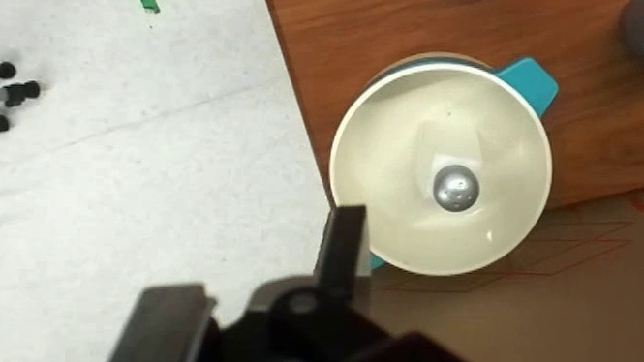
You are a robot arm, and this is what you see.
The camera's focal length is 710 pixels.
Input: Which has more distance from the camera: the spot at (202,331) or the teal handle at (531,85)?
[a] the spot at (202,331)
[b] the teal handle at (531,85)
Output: b
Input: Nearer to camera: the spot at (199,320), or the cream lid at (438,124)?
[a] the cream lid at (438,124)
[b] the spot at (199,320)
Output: b
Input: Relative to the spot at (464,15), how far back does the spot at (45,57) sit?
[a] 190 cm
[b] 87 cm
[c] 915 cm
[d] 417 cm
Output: b
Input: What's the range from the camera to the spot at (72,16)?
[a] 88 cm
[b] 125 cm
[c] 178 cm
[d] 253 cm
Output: b
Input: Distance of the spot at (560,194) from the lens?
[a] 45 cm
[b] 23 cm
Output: a
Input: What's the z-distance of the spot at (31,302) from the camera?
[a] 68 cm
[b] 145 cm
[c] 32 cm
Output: b
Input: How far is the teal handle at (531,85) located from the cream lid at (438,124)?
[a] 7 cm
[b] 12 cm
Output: a
